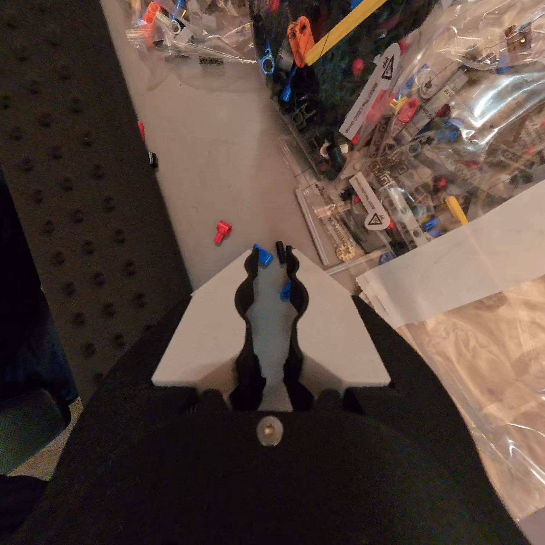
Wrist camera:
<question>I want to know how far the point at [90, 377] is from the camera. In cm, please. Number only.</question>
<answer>15.5</answer>
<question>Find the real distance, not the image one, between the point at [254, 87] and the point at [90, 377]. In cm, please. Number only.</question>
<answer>22.7</answer>
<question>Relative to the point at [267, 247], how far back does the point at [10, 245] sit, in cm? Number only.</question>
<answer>5.3</answer>
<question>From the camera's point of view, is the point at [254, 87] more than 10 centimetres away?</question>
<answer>Yep</answer>
